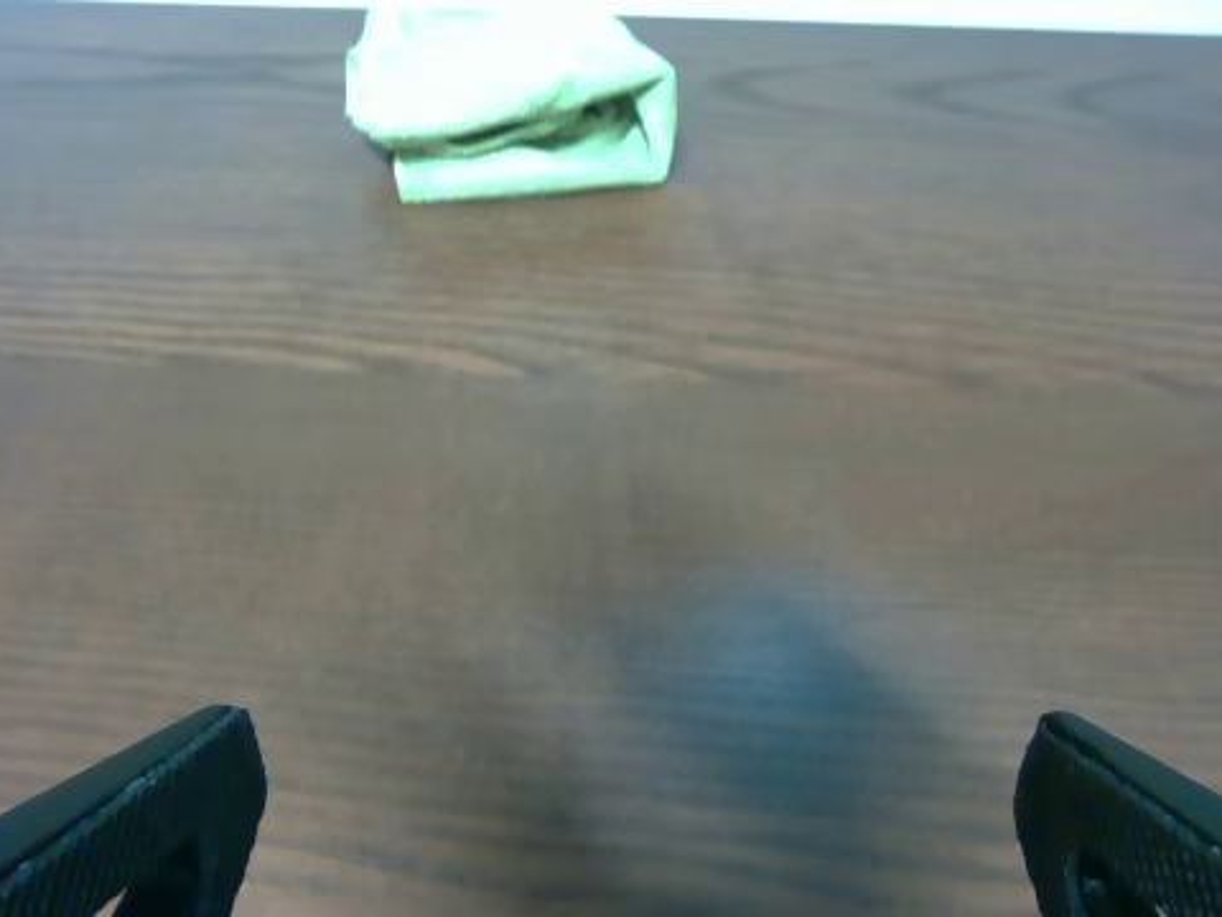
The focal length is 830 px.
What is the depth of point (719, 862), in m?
0.20
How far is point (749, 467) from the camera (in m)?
0.29
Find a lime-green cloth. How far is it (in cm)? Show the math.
Pixel: (510, 92)
Edge pixels: (347, 104), (675, 97)
Span in pixels = sqrt((675 - 347)^2 + (104 - 97)^2) = 328 px
True span: about 14.5 cm
Distance from the camera = focal length * true span / span in pixels = 830 * 14.5 / 328 = 36.7 cm
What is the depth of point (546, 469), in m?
0.28
